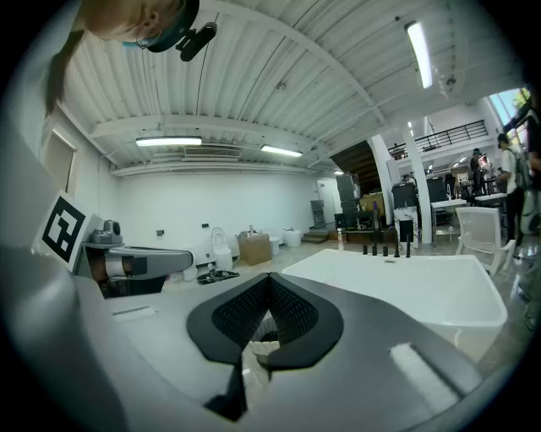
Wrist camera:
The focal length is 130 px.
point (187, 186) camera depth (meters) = 2.9
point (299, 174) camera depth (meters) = 4.9
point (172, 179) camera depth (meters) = 2.7
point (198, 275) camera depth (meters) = 2.4
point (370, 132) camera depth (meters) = 2.3
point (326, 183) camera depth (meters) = 5.7
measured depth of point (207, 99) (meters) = 1.4
